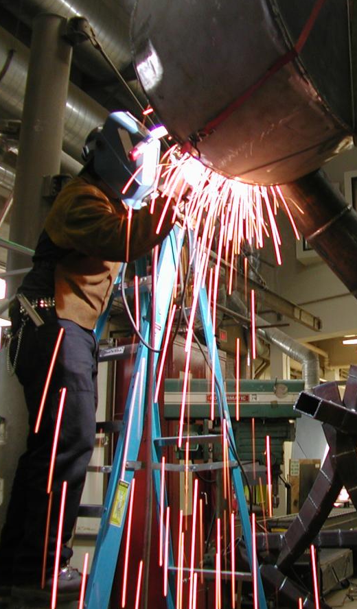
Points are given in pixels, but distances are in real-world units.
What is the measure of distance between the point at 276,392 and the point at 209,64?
251 cm

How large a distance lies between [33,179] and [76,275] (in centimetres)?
131

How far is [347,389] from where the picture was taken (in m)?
2.45

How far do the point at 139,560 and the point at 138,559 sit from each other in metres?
0.03

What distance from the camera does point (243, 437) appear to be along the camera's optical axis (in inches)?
125

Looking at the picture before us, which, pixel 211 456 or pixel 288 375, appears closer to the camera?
pixel 211 456

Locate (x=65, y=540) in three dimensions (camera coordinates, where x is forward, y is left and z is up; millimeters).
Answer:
(1739, 343, -715)

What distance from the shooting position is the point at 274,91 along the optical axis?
101cm

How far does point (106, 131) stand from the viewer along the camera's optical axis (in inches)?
77.1

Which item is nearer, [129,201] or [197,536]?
[129,201]

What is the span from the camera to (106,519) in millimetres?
1727

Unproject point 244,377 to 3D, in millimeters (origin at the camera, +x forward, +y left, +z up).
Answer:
(9811, -1124, -1253)

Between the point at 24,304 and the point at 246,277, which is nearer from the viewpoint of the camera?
the point at 24,304

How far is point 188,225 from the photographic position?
2302 millimetres

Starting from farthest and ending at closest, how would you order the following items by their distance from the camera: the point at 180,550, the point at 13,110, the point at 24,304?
1. the point at 13,110
2. the point at 180,550
3. the point at 24,304

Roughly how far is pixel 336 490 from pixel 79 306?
148 centimetres

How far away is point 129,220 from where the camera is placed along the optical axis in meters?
1.70

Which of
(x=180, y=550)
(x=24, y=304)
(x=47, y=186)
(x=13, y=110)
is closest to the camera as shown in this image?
(x=24, y=304)

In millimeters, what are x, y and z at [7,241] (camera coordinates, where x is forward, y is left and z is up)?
(2333, 703, 258)

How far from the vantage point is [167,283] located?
2.24 m

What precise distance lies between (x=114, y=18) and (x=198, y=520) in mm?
3953

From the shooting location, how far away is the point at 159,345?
217cm

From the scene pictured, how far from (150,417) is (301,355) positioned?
7.44 m
